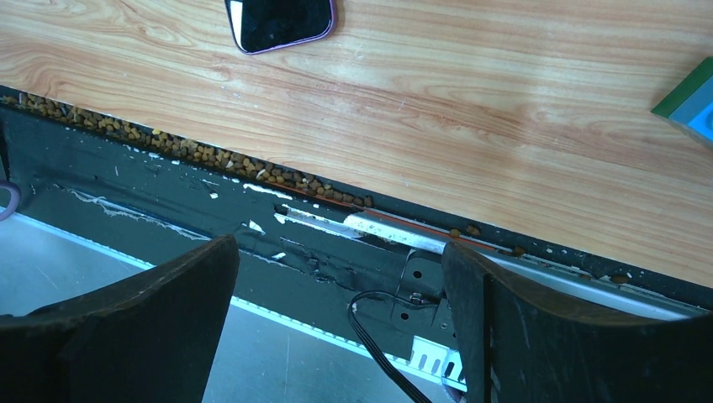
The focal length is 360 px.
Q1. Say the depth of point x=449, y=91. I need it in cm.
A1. 21.5 centimetres

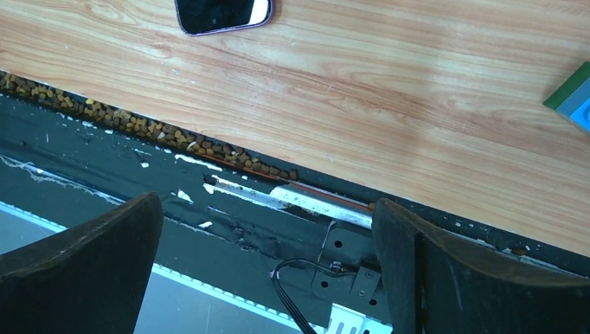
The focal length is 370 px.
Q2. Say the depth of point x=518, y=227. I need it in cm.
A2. 26.0 centimetres

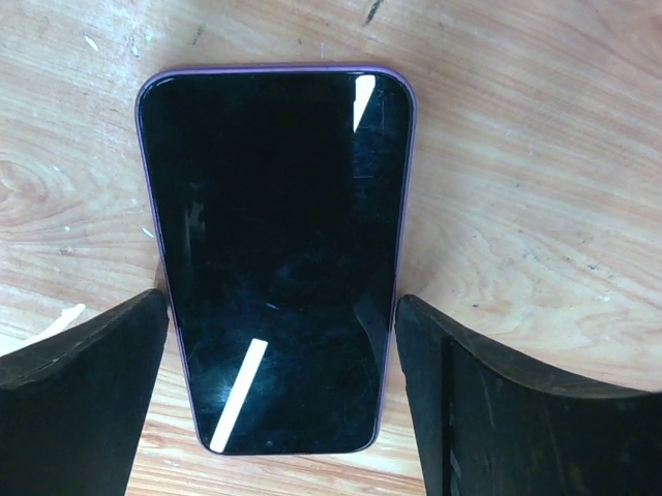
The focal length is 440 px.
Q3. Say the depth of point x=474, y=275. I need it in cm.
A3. 15.0 centimetres

